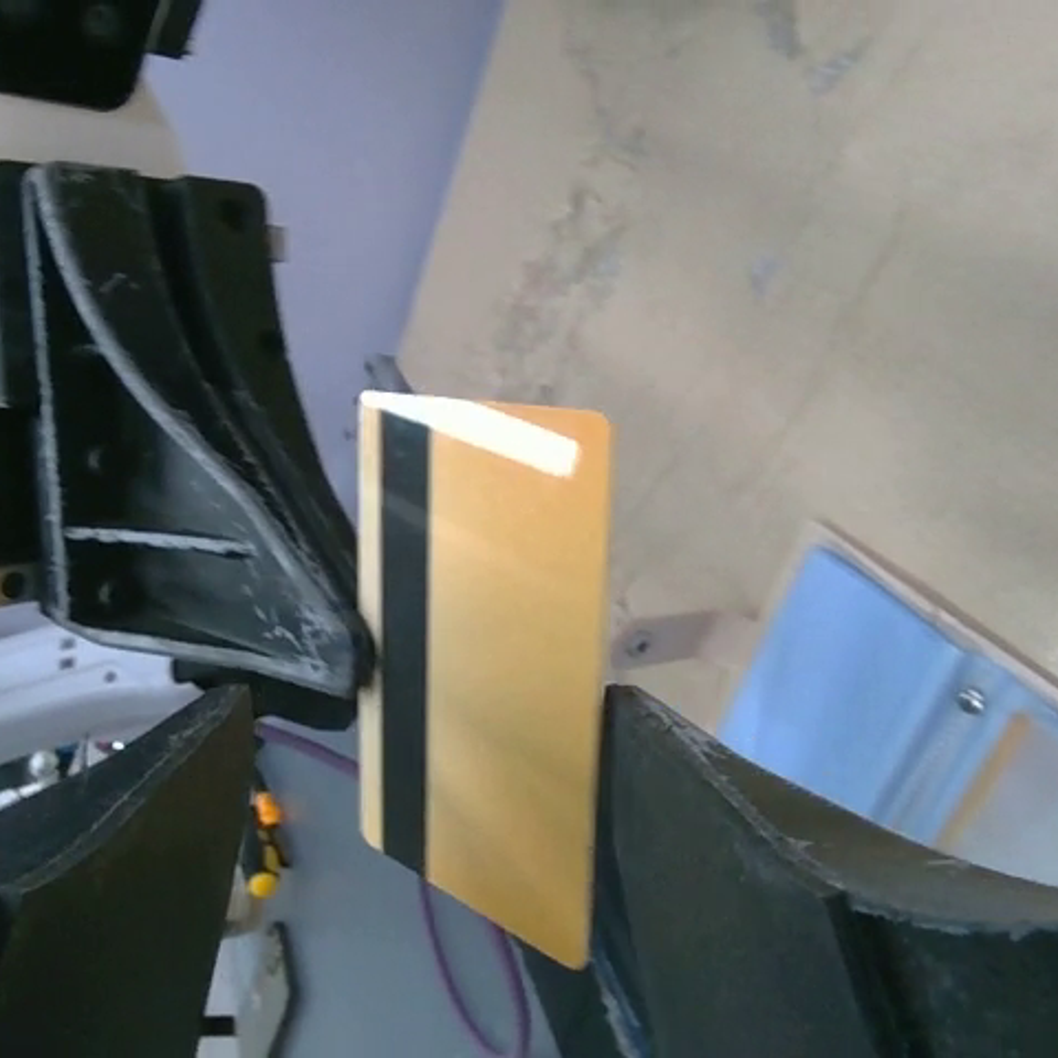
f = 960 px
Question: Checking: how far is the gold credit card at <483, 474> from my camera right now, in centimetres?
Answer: Estimated at 14.6 centimetres.

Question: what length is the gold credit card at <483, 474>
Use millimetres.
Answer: around 85 millimetres

